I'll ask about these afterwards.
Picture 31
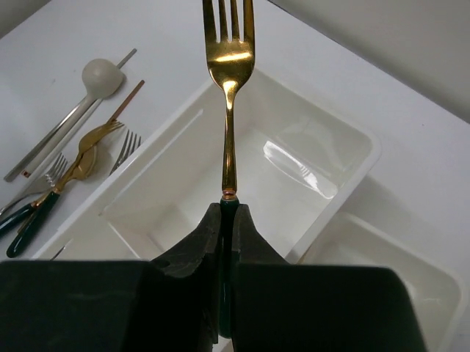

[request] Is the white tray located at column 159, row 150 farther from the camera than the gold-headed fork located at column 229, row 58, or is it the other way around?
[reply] The white tray
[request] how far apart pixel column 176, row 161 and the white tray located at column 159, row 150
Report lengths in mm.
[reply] 27 mm
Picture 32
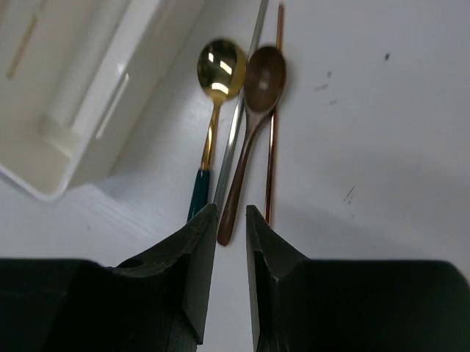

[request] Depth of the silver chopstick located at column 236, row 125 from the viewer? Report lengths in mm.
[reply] 234 mm
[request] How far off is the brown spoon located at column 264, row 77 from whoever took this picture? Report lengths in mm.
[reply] 212 mm
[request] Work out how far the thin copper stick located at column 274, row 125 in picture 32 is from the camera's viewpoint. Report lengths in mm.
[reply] 228 mm
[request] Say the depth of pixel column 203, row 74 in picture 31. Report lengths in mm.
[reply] 355 mm
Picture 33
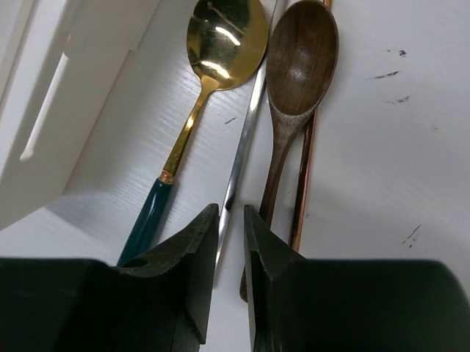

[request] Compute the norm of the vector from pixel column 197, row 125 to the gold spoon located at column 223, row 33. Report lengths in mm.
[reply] 48 mm
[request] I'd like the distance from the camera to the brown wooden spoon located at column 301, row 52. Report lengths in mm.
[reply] 125 mm
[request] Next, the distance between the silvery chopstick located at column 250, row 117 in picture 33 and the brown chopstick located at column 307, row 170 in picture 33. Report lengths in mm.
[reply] 41 mm
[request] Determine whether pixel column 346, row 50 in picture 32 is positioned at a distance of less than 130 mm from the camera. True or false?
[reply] False
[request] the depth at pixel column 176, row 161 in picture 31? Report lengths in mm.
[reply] 262 mm
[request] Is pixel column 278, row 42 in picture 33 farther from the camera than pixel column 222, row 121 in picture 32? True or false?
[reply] False
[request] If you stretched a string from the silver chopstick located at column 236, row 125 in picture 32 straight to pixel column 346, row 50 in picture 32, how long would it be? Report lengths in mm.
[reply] 101 mm
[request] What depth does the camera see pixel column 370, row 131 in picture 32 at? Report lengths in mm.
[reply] 219 mm
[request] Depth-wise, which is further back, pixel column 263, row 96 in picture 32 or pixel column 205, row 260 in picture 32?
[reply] Pixel column 263, row 96 in picture 32
